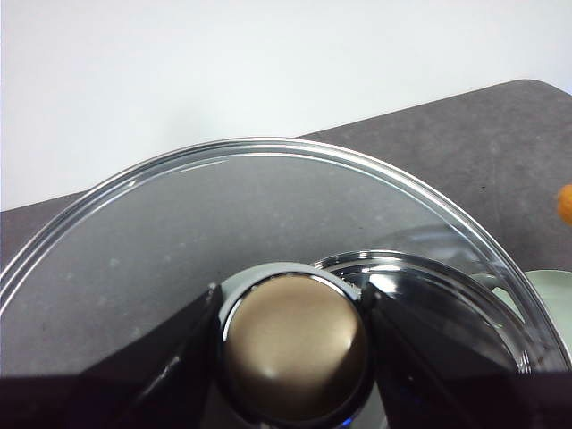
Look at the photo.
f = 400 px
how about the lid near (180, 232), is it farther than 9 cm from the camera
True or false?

True

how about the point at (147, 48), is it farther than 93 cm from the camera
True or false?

False

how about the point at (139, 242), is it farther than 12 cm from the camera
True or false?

True

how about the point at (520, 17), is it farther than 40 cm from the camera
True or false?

True

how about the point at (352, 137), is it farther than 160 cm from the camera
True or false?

False

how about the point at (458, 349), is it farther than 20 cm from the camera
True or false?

False

